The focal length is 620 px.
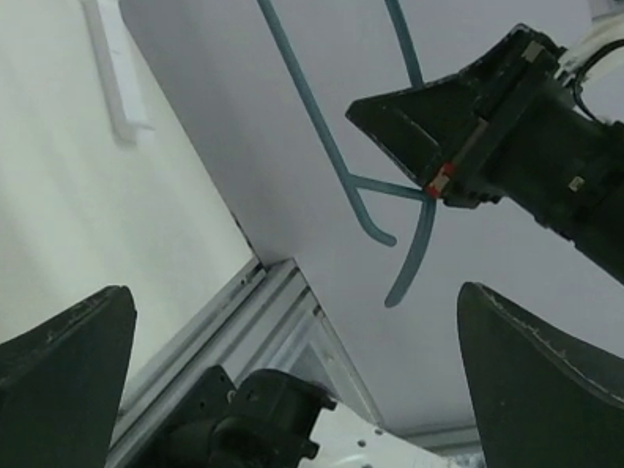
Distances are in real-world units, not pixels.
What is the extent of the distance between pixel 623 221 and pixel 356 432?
0.252 meters

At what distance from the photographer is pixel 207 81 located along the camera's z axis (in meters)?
0.727

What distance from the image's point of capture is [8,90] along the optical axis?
0.507 m

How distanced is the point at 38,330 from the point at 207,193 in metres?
0.589

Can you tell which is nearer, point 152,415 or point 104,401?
point 104,401

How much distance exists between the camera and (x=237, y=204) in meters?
0.785

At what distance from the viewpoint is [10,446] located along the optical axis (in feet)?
0.280

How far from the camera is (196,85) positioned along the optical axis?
0.733 m

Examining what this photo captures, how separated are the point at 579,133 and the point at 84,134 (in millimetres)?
431

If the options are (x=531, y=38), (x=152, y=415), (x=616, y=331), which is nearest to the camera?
(x=531, y=38)

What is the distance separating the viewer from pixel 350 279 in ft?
2.535

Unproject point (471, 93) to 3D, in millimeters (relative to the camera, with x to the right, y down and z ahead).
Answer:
(87, -76, 336)

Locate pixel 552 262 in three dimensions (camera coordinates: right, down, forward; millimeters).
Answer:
(256, 30, 667)

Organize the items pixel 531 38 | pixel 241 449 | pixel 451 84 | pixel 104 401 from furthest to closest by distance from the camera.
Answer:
pixel 241 449 → pixel 451 84 → pixel 531 38 → pixel 104 401

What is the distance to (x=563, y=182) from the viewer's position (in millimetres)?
311

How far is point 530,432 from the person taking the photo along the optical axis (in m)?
0.102

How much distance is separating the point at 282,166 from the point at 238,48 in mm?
146

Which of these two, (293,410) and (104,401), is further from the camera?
(293,410)

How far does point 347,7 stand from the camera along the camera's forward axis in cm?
63.0

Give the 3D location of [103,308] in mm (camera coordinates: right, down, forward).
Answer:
(-43, 15, 125)

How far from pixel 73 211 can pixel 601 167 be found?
41.5 centimetres

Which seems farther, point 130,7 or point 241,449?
point 130,7

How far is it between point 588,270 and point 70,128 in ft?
1.768
